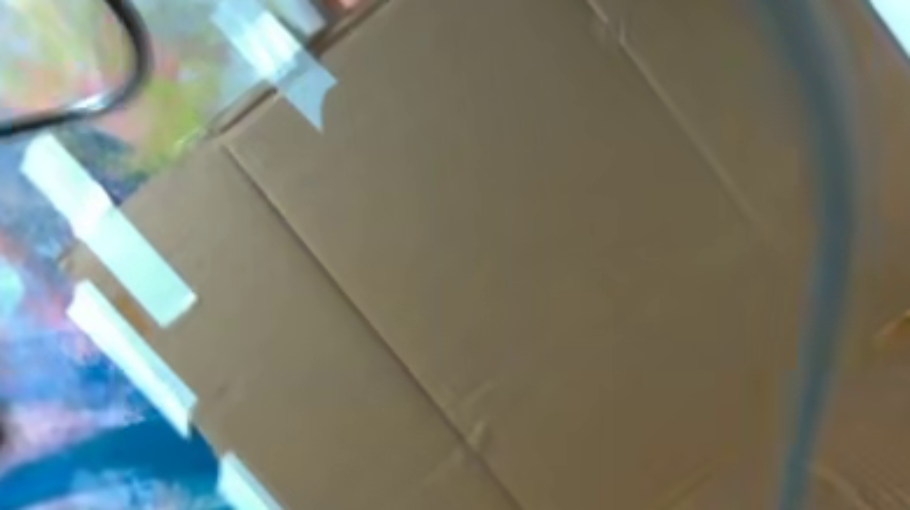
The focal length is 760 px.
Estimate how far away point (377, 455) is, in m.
0.809
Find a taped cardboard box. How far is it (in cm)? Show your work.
Location: (522, 228)
Edges: (208, 434), (777, 99)
Apparent span = sqrt((777 - 208)^2 + (434 - 99)^2) = 660 px
Actual span ≈ 69.2 cm
Distance = focal length * actual span / apparent span = 760 * 69.2 / 660 = 79.7 cm
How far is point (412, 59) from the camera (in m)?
0.772
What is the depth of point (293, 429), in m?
0.806
